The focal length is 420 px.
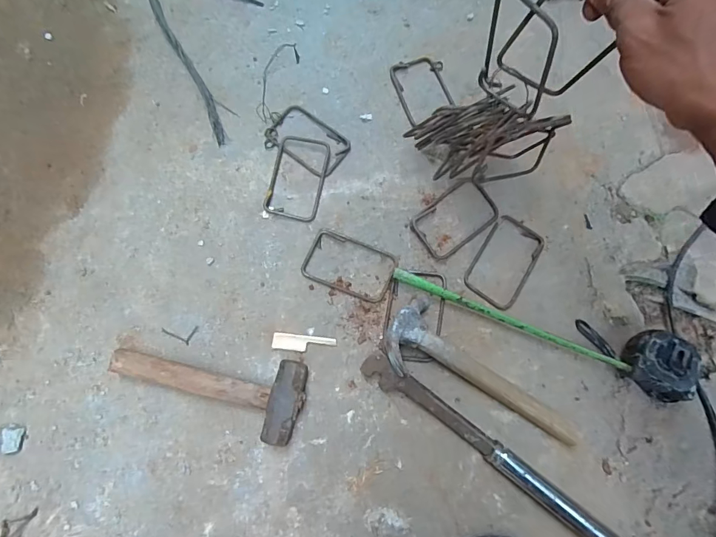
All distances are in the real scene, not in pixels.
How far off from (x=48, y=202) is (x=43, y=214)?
18 mm

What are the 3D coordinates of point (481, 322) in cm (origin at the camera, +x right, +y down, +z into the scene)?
(15.9, 6.9, 54.1)

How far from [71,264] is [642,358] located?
0.733 metres

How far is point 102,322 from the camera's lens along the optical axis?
0.550 m

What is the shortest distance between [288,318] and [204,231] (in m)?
0.170

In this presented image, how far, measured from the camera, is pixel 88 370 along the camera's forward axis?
1.774ft

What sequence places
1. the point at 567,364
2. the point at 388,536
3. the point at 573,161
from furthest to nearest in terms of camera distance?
the point at 573,161, the point at 567,364, the point at 388,536

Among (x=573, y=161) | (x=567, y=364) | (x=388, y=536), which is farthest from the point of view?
(x=573, y=161)

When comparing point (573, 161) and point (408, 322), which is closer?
point (408, 322)

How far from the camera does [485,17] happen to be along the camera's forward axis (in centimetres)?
64.6

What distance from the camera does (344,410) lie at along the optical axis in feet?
1.694

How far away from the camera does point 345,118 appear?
24.14 inches

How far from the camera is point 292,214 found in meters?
0.574

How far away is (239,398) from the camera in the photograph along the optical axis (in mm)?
501

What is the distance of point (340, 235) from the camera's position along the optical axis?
1.871 ft

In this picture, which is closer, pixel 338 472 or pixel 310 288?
pixel 338 472

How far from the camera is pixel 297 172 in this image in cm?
58.7

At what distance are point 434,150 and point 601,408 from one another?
392mm

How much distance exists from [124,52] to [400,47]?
0.428m

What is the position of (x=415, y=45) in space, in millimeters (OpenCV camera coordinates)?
(89, -341, 642)

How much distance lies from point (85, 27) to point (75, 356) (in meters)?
0.504

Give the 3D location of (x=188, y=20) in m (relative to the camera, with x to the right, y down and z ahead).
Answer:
(-0.264, -0.384, 0.652)

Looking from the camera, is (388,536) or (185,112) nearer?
(388,536)
